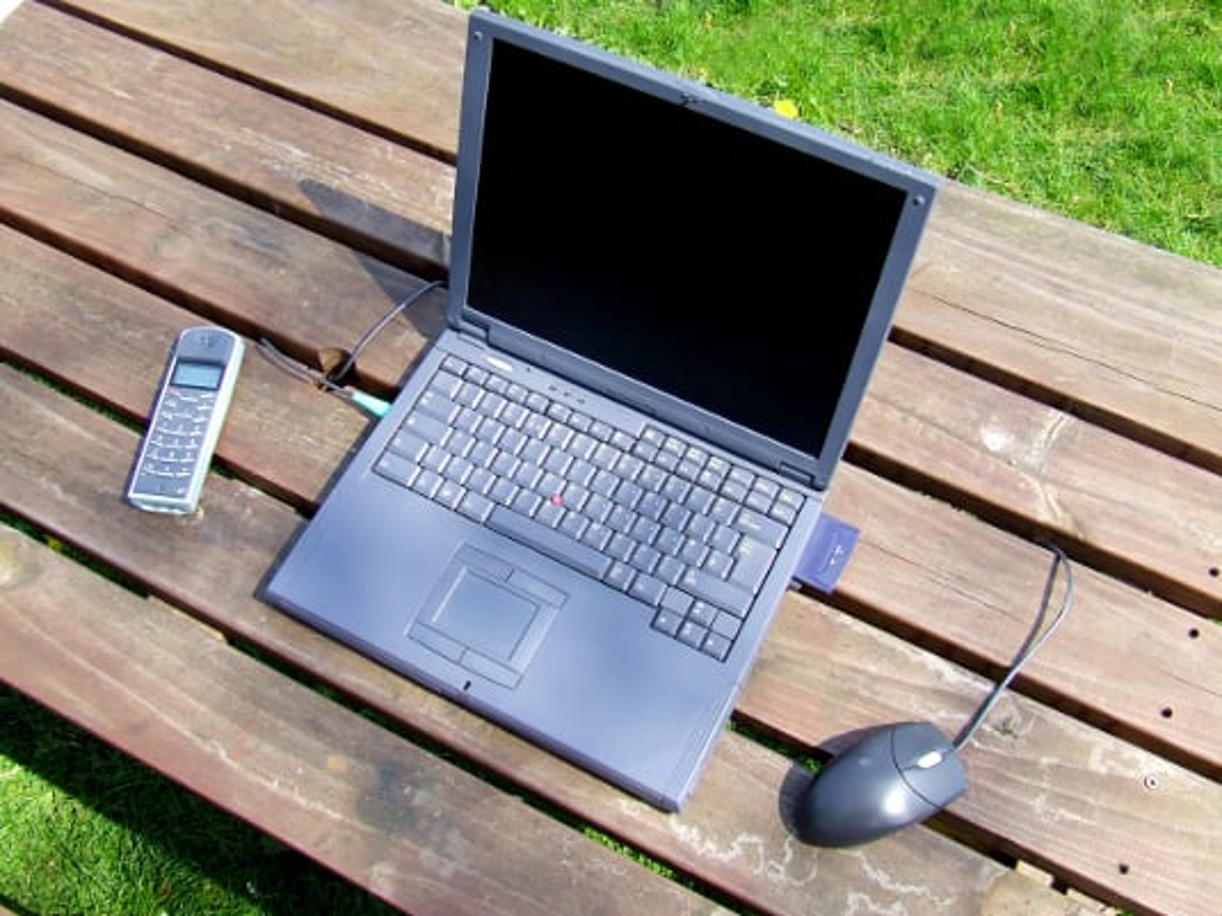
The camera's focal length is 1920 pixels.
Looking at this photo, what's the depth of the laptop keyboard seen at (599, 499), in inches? The laptop keyboard seen at (599, 499) sits about 52.4 in away.
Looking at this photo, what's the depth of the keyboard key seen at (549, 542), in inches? The keyboard key seen at (549, 542) sits about 51.9 in away.
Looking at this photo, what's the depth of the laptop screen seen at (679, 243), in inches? The laptop screen seen at (679, 243) sits about 50.2 in away.
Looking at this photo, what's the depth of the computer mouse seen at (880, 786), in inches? The computer mouse seen at (880, 786) sits about 48.2 in away.
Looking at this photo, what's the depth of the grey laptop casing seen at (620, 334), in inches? The grey laptop casing seen at (620, 334) sits about 52.7 in away.
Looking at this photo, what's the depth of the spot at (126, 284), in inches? The spot at (126, 284) sits about 59.5 in away.
